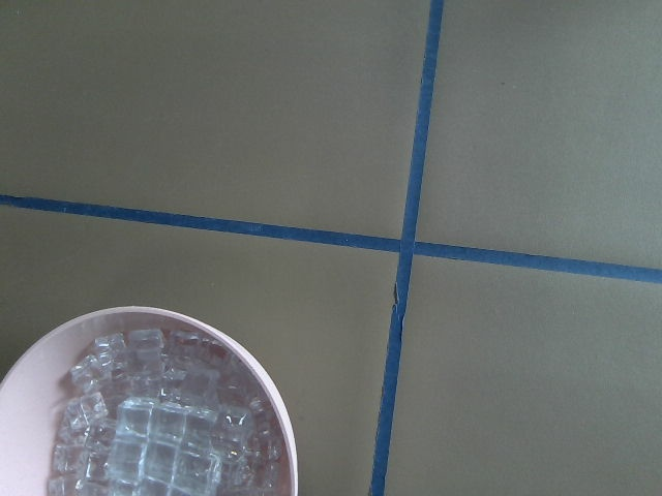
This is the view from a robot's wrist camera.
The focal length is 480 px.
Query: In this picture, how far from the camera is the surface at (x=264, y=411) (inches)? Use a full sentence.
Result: The surface at (x=264, y=411) is at a depth of 12.5in.
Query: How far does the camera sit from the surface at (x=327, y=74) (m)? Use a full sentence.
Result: Along the camera's viewing axis, the surface at (x=327, y=74) is 0.390m out.
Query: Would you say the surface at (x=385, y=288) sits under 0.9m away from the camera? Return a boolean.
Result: True
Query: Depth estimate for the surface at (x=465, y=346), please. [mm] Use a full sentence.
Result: The surface at (x=465, y=346) lies at roughly 356mm from the camera.
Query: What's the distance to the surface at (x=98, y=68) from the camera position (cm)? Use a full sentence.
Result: Seen from the camera, the surface at (x=98, y=68) lies at a depth of 41.8cm.
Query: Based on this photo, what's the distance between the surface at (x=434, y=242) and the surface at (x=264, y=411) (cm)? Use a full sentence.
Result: Measured point to point, the surface at (x=434, y=242) and the surface at (x=264, y=411) are 17.5cm apart.
